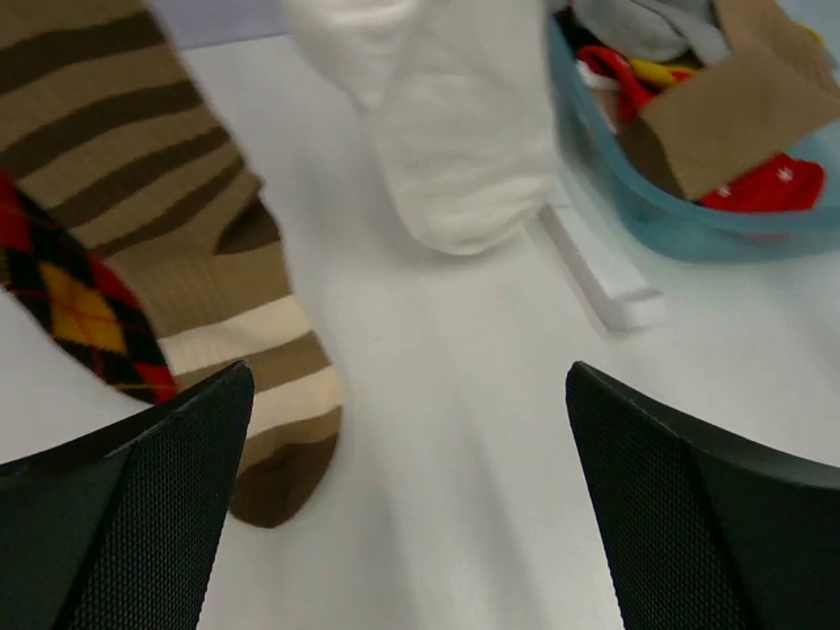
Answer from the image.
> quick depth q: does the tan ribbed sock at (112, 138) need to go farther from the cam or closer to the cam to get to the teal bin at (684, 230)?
farther
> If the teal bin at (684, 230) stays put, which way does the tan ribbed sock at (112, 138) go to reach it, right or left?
right
